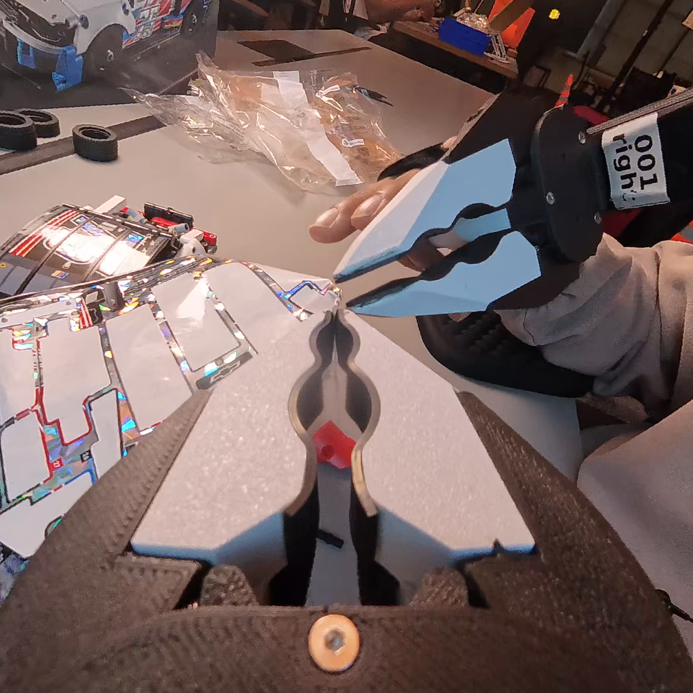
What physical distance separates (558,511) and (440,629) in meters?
0.031

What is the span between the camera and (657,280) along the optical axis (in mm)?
379

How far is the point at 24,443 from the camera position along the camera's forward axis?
0.466 feet

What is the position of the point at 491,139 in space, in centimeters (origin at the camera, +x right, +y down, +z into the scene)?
(6.1, -8.8, 18.2)

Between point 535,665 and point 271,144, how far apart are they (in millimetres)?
575

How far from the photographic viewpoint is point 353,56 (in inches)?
49.70

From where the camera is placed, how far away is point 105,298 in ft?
0.594

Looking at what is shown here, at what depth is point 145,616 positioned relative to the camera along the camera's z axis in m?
0.055

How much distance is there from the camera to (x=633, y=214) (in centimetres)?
107.2

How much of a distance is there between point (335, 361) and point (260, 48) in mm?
933

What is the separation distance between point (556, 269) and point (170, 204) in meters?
0.388

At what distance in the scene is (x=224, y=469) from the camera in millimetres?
76

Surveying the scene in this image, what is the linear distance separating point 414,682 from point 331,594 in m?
0.198

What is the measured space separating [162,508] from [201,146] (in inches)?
23.81

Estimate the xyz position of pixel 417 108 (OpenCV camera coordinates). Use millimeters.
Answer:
(167, -567, 1022)

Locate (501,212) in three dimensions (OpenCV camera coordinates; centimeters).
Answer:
(7.6, -6.6, 21.2)

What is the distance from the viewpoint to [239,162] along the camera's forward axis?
1.868 feet

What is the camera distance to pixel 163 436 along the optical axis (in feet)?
0.271
